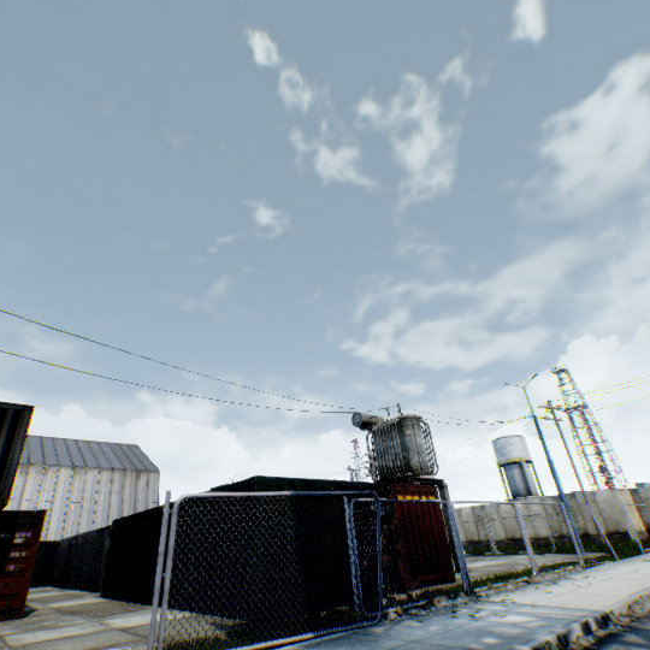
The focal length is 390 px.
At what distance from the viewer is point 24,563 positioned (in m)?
11.3

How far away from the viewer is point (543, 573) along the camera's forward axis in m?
11.5

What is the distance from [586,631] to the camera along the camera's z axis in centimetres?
621

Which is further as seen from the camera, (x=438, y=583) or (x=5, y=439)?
(x=438, y=583)

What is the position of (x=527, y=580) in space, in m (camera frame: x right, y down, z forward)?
(5.66, 7.31, 10.76)

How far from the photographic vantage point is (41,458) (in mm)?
42778

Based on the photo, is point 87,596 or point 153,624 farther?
point 87,596

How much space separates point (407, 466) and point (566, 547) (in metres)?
17.0

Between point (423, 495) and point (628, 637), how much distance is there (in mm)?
7689

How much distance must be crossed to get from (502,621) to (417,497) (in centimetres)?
670

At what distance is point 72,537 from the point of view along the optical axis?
2435cm

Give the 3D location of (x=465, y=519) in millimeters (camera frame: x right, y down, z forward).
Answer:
(12779, 18303, 35211)

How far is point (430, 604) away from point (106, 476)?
4824cm

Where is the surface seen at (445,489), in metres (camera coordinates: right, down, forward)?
(5.40, 7.62, 17.29)

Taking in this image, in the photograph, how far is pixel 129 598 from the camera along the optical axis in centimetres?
1321

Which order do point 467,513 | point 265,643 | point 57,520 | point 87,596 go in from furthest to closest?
point 57,520
point 467,513
point 87,596
point 265,643

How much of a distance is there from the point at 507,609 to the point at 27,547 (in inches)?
545

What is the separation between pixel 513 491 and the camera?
1949 inches

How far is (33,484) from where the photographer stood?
39.2 meters

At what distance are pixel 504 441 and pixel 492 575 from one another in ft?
140

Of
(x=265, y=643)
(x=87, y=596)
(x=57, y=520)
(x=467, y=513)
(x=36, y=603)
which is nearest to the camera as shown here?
(x=265, y=643)

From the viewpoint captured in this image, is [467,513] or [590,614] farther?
[467,513]

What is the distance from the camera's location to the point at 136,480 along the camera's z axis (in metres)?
46.3
